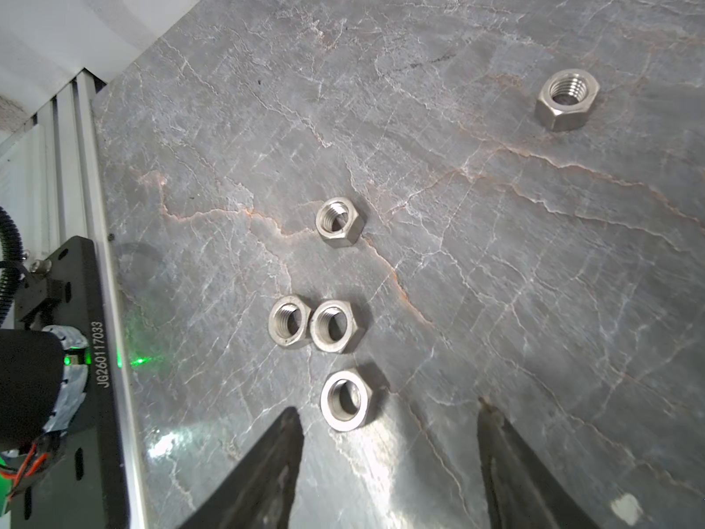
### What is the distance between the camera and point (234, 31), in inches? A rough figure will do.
11

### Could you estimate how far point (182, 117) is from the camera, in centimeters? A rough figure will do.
27

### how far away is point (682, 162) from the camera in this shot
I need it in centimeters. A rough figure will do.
11

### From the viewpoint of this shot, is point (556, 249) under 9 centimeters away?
no

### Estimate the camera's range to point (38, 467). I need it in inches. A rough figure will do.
8

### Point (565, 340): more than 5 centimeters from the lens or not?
yes

